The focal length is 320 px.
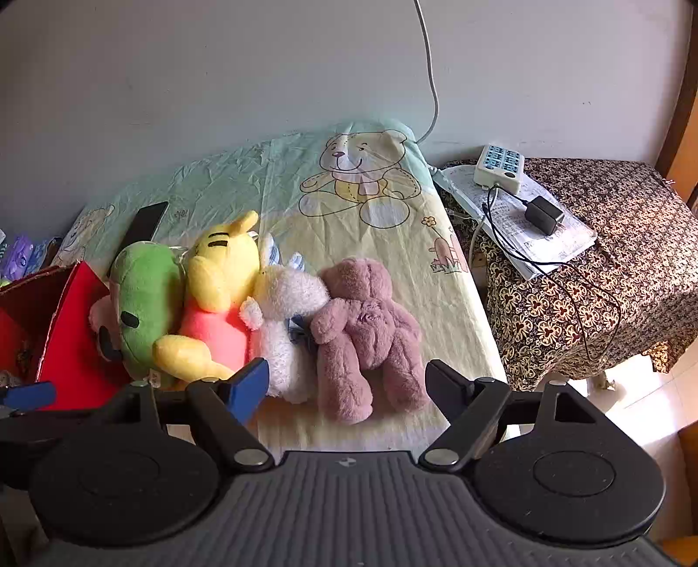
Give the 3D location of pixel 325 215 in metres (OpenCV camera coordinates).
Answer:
(-0.033, -0.090, 0.422)

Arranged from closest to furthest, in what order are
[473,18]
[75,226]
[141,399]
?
[141,399], [473,18], [75,226]

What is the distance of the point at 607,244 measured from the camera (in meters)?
0.483

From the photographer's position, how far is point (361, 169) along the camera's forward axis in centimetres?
47.6

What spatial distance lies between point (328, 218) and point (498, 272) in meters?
0.279

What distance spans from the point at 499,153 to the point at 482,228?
0.212 metres

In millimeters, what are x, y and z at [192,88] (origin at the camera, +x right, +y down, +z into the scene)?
(-294, -362, 473)

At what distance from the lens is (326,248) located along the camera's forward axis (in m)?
0.385

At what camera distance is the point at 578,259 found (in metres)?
0.472

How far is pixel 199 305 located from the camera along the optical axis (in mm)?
235

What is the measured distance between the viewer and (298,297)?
10.08 inches

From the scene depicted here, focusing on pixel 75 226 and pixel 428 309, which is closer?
pixel 428 309

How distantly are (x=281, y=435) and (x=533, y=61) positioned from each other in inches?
29.99

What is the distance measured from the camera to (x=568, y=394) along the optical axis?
7.3 cm

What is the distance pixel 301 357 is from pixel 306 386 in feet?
0.080

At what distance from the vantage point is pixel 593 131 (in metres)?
0.597

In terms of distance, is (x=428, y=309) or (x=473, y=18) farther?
(x=473, y=18)

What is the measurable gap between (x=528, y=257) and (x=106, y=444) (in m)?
0.544

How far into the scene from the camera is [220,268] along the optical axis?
250 mm

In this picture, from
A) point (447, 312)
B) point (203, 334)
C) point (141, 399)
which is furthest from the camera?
point (447, 312)

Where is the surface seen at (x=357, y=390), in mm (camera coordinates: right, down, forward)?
(5, 76, 225)

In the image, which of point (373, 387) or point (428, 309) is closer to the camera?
point (373, 387)

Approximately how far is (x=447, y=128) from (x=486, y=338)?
0.496 metres
